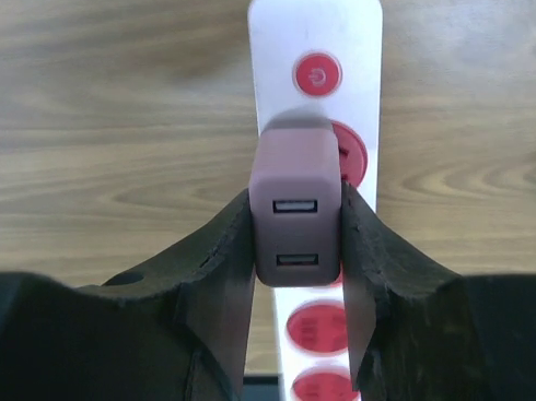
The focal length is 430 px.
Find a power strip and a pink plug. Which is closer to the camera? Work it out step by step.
Power strip: pixel (316, 30), depth ~ 15.2 cm
Pink plug: pixel (294, 181), depth ~ 12.6 cm
Comparison: 12.6 < 15.2
Answer: pink plug
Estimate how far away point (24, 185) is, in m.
0.234
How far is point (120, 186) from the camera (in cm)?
23.3
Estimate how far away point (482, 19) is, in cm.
17.8
